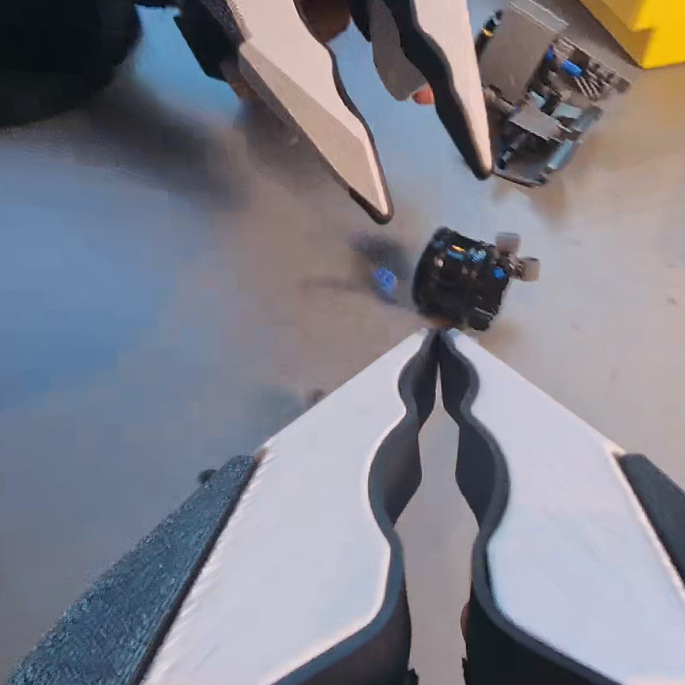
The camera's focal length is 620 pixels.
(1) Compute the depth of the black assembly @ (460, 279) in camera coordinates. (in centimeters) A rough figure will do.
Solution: I'd estimate 21cm.
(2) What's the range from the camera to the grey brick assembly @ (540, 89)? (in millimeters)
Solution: It's 295mm away.
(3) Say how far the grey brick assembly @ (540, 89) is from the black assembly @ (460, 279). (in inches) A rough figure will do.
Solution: I get 6in.
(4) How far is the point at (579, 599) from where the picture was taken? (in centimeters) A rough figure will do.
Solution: Close to 7cm.
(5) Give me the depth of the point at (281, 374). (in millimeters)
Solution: Depth: 227mm.
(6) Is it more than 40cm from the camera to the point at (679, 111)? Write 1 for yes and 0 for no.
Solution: 0
